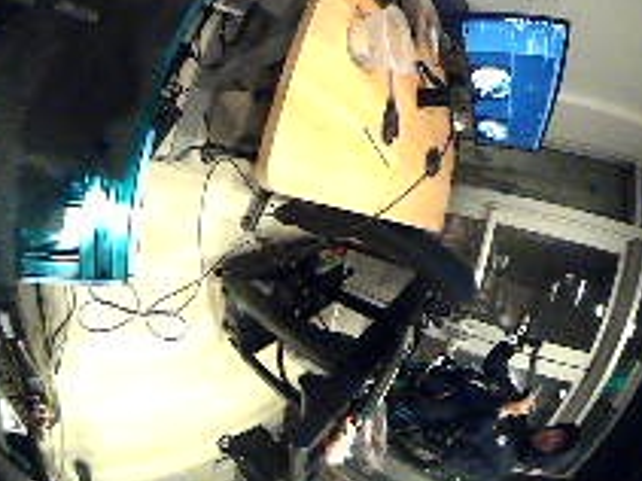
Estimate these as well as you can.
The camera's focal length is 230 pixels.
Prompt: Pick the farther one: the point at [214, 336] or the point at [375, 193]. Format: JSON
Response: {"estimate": "point at [214, 336]"}

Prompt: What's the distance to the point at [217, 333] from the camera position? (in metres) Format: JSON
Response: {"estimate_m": 1.109}

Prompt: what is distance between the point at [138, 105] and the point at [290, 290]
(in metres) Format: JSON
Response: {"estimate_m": 1.048}

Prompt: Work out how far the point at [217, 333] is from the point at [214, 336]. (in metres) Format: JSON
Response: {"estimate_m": 0.023}

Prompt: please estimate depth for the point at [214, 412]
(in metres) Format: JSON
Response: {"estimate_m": 1.179}

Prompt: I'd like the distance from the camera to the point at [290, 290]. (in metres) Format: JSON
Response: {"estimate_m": 1.120}

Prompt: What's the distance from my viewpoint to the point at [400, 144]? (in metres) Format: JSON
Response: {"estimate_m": 0.537}

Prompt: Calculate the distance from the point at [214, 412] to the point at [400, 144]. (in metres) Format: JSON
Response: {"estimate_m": 1.731}

